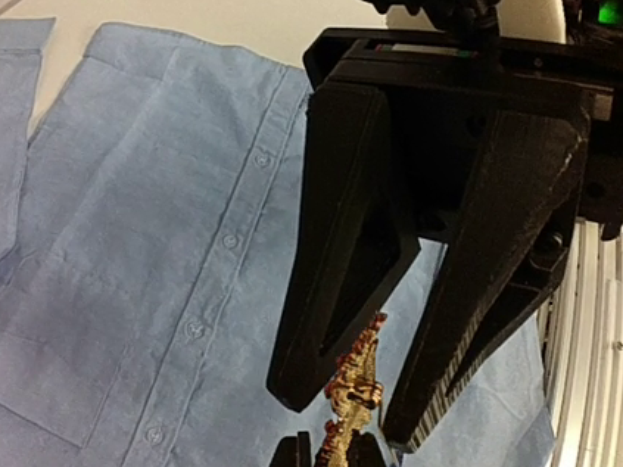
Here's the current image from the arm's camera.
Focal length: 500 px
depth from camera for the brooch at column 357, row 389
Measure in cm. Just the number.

9.9

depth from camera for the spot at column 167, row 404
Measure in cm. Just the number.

34.5

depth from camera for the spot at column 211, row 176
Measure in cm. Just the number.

45.1

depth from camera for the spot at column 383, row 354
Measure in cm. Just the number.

40.4

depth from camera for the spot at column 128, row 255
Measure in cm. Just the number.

39.4

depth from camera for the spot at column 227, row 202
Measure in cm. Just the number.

44.2

